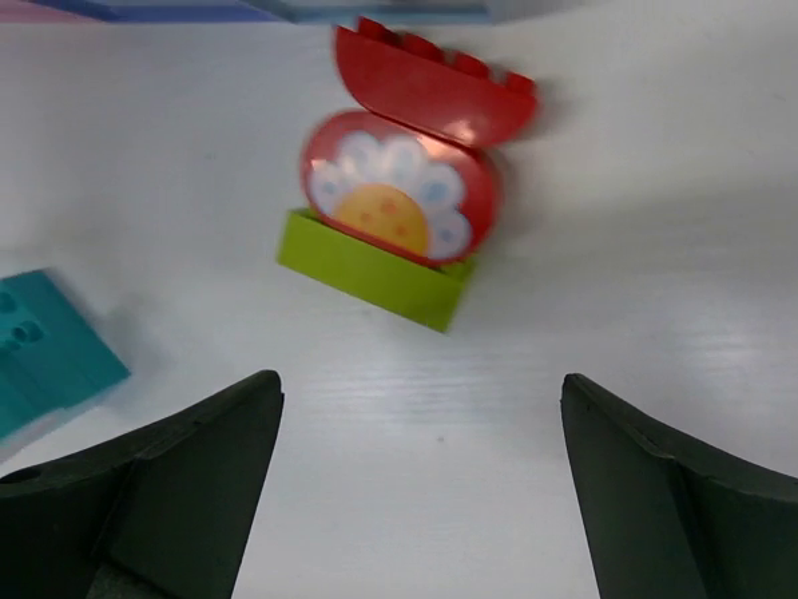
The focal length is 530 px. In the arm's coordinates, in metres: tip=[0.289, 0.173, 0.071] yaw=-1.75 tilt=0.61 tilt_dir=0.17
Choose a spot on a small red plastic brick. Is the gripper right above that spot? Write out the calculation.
Small red plastic brick: pixel (464, 63)
Going straight down, the gripper lands at: (461, 322)
Offset right in the image ≈ 0.006 m
Offset up in the image ≈ 0.088 m
Image right, in the arm's axes = (cos(yaw), sin(yaw)) = (cos(-1.75), sin(-1.75)) = (-0.178, -0.984)
Image up, in the arm's axes = (-sin(yaw), cos(yaw)) = (0.984, -0.178)
Move = offset right × image right + offset up × image up = 0.006 × (-0.178, -0.984) + 0.088 × (0.984, -0.178) = (0.086, -0.022) m
Goal = tip + move = (0.289, 0.173) + (0.086, -0.022) = (0.375, 0.151) m
Distance to move = √(0.086² + (-0.022)²) = 0.089 m
Lined up (within 0.02 m)? 0.089 ≥ 0.02, so no
